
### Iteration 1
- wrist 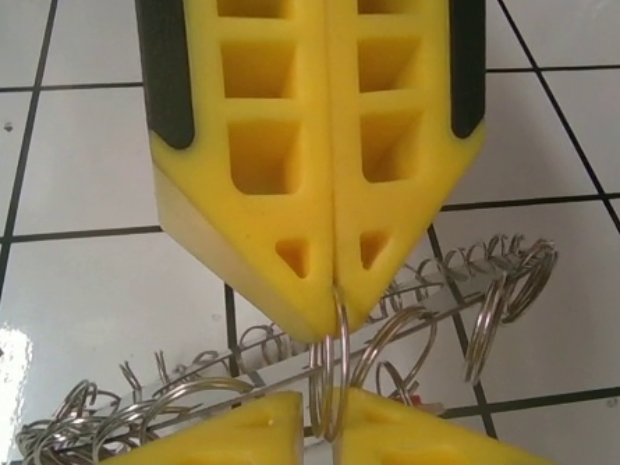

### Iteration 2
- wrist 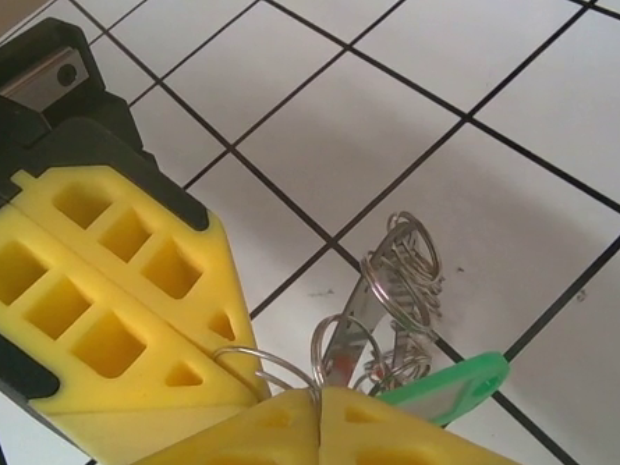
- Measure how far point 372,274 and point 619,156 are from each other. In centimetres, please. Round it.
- 13 cm
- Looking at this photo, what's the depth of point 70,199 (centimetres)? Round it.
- 11 cm
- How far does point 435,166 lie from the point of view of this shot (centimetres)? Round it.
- 29 cm
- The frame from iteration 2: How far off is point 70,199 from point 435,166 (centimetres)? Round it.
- 21 cm
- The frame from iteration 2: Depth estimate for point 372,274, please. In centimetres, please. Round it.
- 26 cm
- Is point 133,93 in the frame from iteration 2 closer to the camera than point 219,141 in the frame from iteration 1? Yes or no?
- no
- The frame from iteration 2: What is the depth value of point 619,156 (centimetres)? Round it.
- 26 cm
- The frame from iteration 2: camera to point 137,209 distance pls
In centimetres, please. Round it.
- 12 cm
